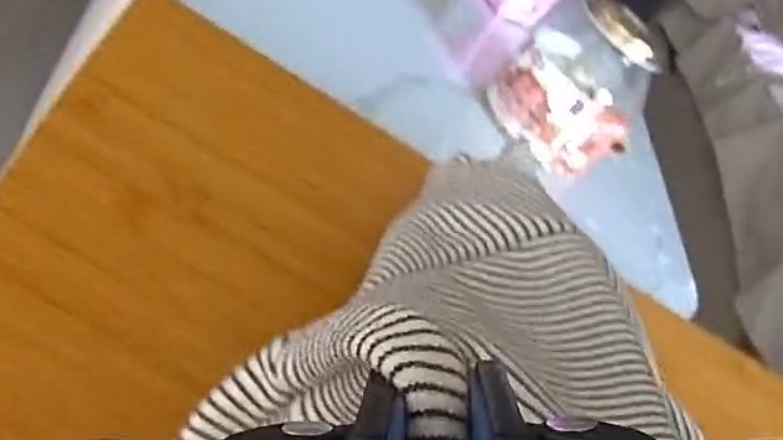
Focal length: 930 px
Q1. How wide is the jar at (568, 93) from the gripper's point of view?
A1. 152 mm

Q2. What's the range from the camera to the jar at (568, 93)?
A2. 792 mm

